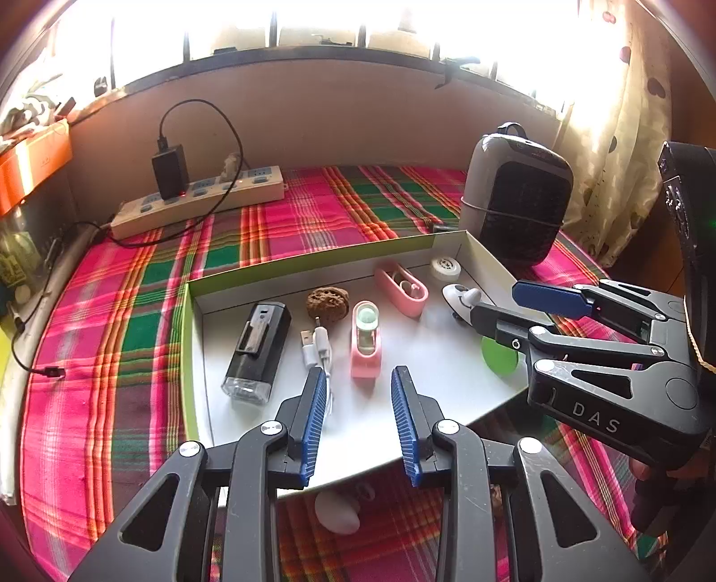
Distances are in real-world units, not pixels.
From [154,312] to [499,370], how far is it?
0.277 meters

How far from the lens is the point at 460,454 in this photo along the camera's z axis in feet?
0.213

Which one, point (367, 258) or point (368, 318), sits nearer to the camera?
point (368, 318)

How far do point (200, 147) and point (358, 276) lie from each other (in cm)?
35.0

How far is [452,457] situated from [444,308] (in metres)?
0.161

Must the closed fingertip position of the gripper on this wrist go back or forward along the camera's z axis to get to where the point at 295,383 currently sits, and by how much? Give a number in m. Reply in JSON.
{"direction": "forward", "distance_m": 0.032}

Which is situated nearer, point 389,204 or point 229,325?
point 229,325

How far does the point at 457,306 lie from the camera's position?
0.632ft

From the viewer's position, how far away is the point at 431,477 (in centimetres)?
6.5

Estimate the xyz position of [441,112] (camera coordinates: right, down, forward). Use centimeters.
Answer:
(15.4, -35.3, 40.2)

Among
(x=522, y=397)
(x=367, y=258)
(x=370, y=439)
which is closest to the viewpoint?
(x=370, y=439)

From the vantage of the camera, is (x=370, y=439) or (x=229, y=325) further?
(x=229, y=325)

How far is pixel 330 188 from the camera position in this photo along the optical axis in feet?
1.198

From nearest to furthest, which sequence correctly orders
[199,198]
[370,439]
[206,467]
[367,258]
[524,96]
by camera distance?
[206,467] → [370,439] → [367,258] → [199,198] → [524,96]

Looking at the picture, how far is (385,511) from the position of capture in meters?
0.115

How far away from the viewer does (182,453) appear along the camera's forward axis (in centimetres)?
6.0

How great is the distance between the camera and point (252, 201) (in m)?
0.316

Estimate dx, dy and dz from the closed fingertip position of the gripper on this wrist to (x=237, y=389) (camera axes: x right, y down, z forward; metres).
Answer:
(-0.067, 0.013, 0.007)

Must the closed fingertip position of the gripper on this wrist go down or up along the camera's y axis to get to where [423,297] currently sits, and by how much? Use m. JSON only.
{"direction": "up", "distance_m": 0.040}

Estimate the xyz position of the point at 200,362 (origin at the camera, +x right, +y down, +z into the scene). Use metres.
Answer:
(-0.102, 0.038, 0.155)

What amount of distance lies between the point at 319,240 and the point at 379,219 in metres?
0.086

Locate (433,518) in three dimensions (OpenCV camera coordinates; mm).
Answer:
(40, 115, 112)

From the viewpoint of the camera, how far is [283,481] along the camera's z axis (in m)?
0.064

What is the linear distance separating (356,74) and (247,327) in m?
0.416

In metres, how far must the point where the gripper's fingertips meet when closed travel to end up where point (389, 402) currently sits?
0.043

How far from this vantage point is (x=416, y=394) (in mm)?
96

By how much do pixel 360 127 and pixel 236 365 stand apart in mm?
425
